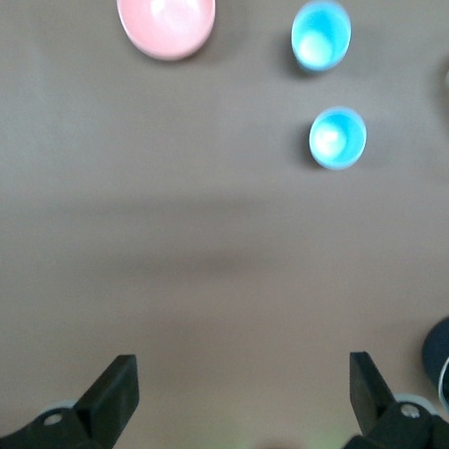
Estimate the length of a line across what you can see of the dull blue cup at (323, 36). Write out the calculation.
Physical span ≈ 8.2 cm
Edges: (291, 36), (350, 36)
Apparent span = 350 - 291 = 59 px
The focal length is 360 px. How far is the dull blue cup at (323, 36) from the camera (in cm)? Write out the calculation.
Distance from the camera = focal length * physical span / apparent span = 360 * 8.2 / 59 = 50.0 cm
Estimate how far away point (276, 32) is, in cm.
54.4
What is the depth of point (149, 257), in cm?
62.5
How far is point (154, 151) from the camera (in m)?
0.587
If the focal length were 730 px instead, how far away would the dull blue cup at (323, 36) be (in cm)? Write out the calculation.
Distance from the camera = focal length * physical span / apparent span = 730 * 8.2 / 59 = 101.5 cm
